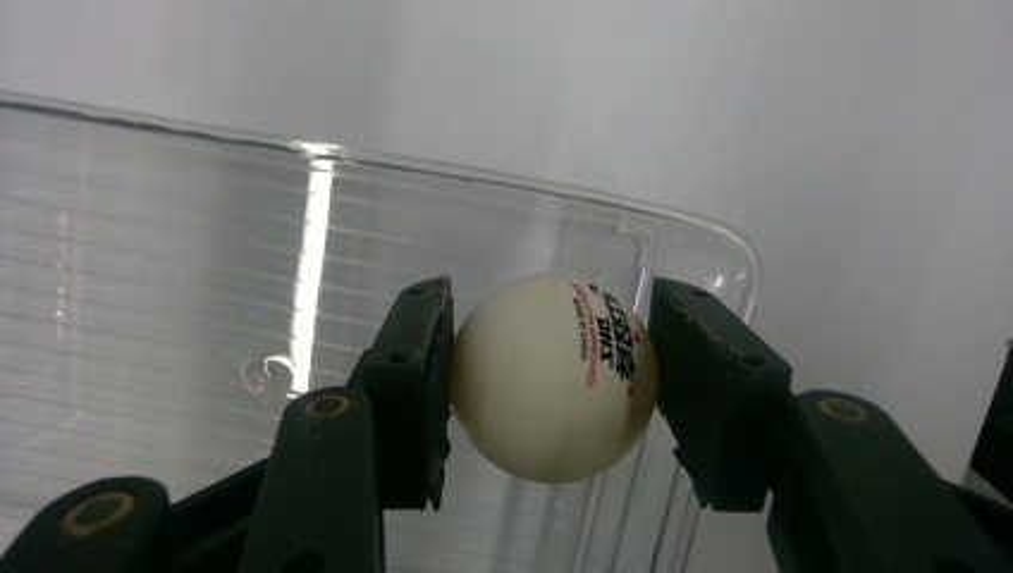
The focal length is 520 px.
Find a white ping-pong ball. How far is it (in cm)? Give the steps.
Pixel: (550, 378)
Edge pixels: (555, 275), (555, 483)
Apparent size = 483 - 275 = 208 px
Actual size: about 3.3 cm
Depth = focal length * actual size / apparent size = 520 * 3.3 / 208 = 8.2 cm
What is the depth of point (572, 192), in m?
0.180
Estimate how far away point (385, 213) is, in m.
0.181
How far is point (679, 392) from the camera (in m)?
0.082
